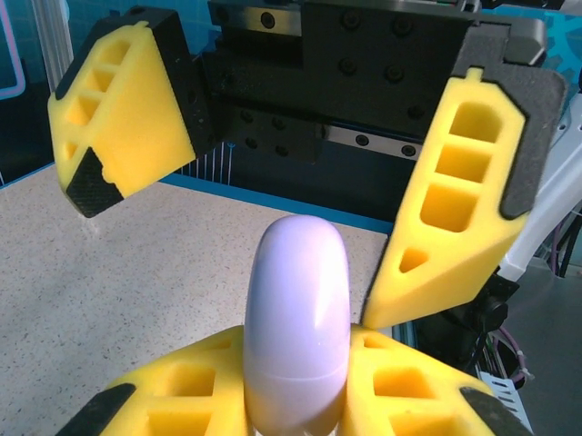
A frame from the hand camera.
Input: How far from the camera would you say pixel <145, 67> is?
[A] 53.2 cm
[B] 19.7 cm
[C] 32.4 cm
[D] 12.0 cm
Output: [D]
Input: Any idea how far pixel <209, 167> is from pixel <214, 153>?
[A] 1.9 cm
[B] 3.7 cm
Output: [B]
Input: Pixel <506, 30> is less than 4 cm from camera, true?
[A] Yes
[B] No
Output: [B]
